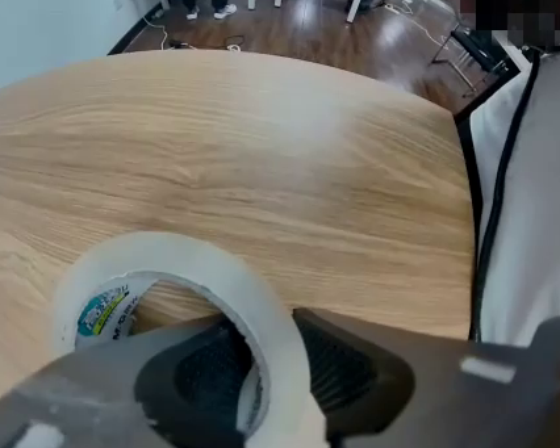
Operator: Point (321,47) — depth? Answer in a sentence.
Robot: Along the camera's viewing axis, point (321,47) is 1.154 m out.
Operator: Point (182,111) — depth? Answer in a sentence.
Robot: Along the camera's viewing axis, point (182,111) is 0.120 m out.
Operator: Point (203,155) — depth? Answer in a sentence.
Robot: Along the camera's viewing axis, point (203,155) is 0.117 m out.
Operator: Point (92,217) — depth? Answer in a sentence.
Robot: Along the camera's viewing axis, point (92,217) is 0.099 m out.
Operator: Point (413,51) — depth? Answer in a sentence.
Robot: Along the camera's viewing axis, point (413,51) is 1.293 m out.
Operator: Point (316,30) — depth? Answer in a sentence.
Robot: Along the camera's viewing axis, point (316,30) is 1.187 m out.
